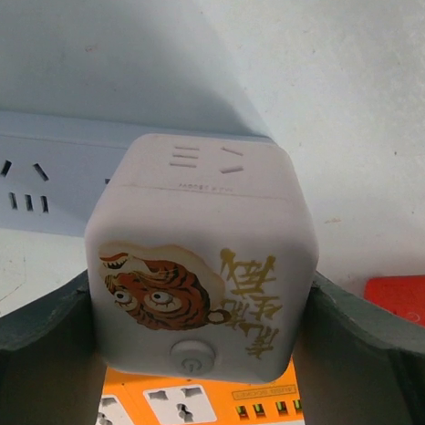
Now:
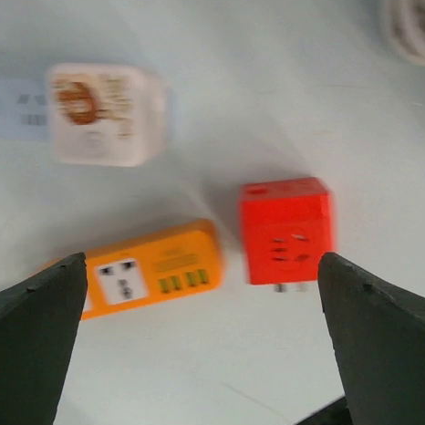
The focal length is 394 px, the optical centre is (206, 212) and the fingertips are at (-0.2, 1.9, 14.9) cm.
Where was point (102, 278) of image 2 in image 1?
[153, 402]
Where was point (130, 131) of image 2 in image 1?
[269, 345]
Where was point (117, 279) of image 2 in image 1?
[175, 403]
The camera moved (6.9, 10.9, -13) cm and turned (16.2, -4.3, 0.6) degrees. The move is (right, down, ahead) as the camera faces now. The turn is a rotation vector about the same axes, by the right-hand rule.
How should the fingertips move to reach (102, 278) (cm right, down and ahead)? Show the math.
Same point in image 1: (153, 402)
Lens distortion: small
Corrected for the turn = (153, 402) rotated by (-16.2, 4.3, -0.6) degrees = (178, 564)
Shift in y = 564 − 278 = 286 px
Pixels from centre = 564 − 212 = 352 px
Depth = (focal length × move down − pixels from centre × move ahead) ÷ shift = (394 × 10.9 − 352 × (-13)) ÷ 286 = (4294.6 − (-4576)) ÷ 286 = 8870.6 ÷ 286 = 31.0 cm
Right of the camera = (x − centre x) × depth ÷ focal length = (102 − 206) × 31.0 ÷ 394 = -8.2 cm
Down from the camera = (y − centre y) × depth ÷ focal length = (278 − 212) × 31.0 ÷ 394 = 5.2 cm
Offset = (right, down, depth) − fingertips = (-8.2, 5.2, 31.0) − (-0.2, 1.9, 14.9) = (-8.0, 3.3, 16.1) cm
Would closing now pinch that exact spot? no
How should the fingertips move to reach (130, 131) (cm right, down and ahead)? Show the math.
Same point in image 1: (269, 345)
Lens distortion: small
Corrected for the turn = (269, 345) rotated by (-16.2, 4.3, -0.6) degrees = (315, 489)
Shift in y = 489 − 131 = 358 px
Pixels from centre = 489 − 212 = 277 px
Depth = (focal length × move down − pixels from centre × move ahead) ÷ shift = (394 × 10.9 − 277 × (-13)) ÷ 358 = (4294.6 − (-3601)) ÷ 358 = 7895.6 ÷ 358 = 22.1 cm
Right of the camera = (x − centre x) × depth ÷ focal length = (130 − 206) × 22.1 ÷ 394 = -4.3 cm
Down from the camera = (y − centre y) × depth ÷ focal length = (131 − 212) × 22.1 ÷ 394 = -4.5 cm
Offset = (right, down, depth) − fingertips = (-4.3, -4.5, 22.1) − (-0.2, 1.9, 14.9) = (-4.1, -6.4, 7.2) cm
Would closing now pinch that exact spot? no
